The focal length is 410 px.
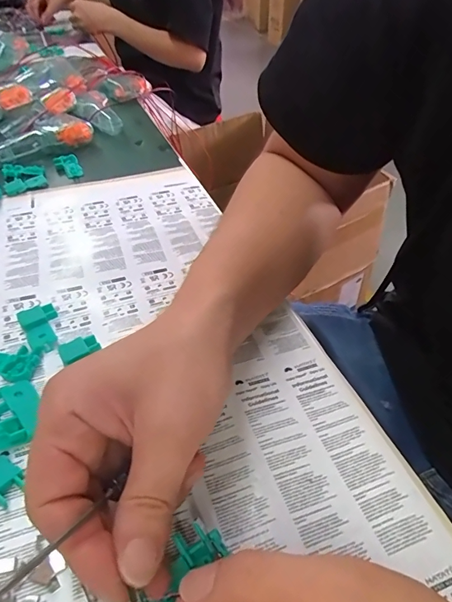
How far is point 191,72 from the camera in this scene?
107.7cm

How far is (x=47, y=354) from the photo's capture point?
283mm

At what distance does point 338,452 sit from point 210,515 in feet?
0.259

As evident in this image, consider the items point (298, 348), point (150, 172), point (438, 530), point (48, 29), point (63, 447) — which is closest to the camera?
point (63, 447)

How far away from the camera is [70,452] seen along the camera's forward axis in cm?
16.6

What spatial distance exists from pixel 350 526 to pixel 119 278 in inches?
9.49

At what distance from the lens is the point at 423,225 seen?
25.8 centimetres

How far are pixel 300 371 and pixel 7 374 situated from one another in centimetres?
18.9

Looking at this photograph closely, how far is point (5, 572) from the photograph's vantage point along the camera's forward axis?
187 millimetres

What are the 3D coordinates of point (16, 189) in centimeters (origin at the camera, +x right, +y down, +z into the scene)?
(-22.6, -12.0, 44.6)

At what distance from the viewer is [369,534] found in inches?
7.91

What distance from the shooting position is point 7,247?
0.375 metres

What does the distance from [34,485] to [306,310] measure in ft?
0.992

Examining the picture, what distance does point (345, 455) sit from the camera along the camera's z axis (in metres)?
0.231

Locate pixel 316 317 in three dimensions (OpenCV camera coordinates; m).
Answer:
(0.089, 0.016, 0.407)

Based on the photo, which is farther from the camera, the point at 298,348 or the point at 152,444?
the point at 298,348

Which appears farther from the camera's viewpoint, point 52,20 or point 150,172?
point 52,20

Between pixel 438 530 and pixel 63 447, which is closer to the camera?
pixel 63 447

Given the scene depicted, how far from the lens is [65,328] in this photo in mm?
301

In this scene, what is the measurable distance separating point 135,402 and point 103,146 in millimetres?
458

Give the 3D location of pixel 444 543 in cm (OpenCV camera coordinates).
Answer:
(10.5, 11.6, 19.8)

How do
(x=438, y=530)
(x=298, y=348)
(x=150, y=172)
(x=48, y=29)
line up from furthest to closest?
(x=48, y=29) → (x=150, y=172) → (x=298, y=348) → (x=438, y=530)

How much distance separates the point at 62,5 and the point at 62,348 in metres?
1.281
